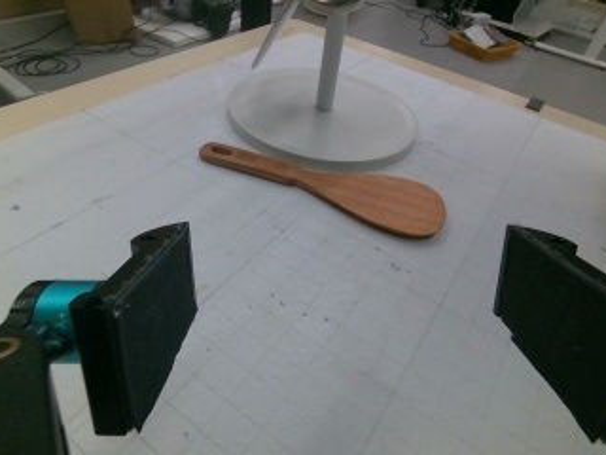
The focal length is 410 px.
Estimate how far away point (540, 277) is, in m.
0.08
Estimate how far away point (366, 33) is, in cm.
248.7
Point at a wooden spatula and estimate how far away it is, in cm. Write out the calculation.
Location: (392, 203)
Opposite edges: (202, 157), (443, 217)
Size in the image = √((443 − 202)² + (217 − 157)²) = 248 px
Real size ≈ 21.4 cm
Depth = focal length × real size ÷ size in the image = 410 × 21.4 ÷ 248 = 35.4 cm
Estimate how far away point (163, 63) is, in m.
0.51
